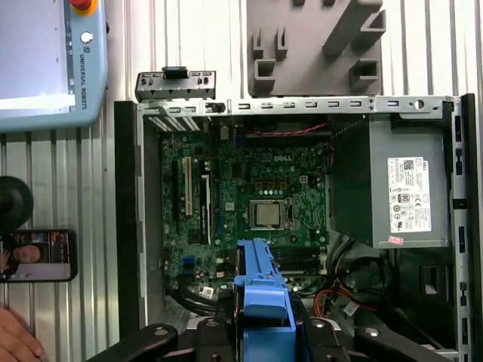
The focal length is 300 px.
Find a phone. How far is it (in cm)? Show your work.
Pixel: (34, 256)
Opposite edges: (37, 230), (39, 281)
Size in pixels = sqrt((39 - 37)^2 + (281 - 230)^2) = 51 px
True size: about 7.8 cm
Depth = focal length * true size / size in pixels = 300 * 7.8 / 51 = 45.9 cm
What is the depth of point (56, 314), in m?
0.46
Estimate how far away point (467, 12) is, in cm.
47.2
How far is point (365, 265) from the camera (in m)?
0.45
